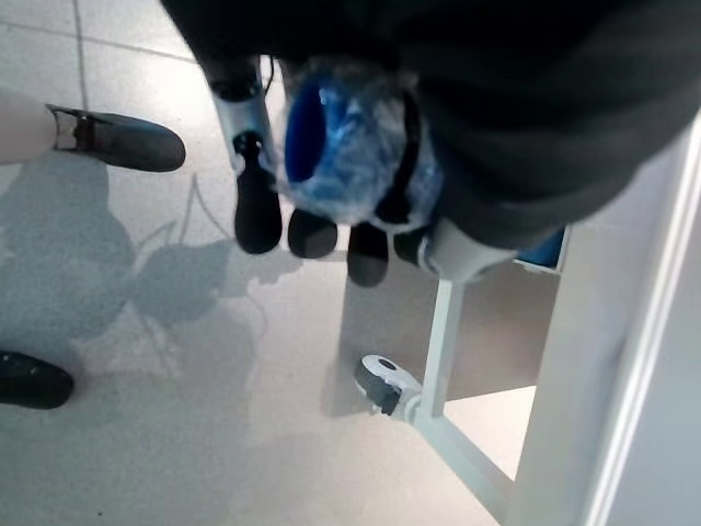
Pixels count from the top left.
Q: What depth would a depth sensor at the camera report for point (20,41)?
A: Close to 42.6 centimetres.
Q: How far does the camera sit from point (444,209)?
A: Depth: 9.1 centimetres.
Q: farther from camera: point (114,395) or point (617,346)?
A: The more distant is point (114,395).
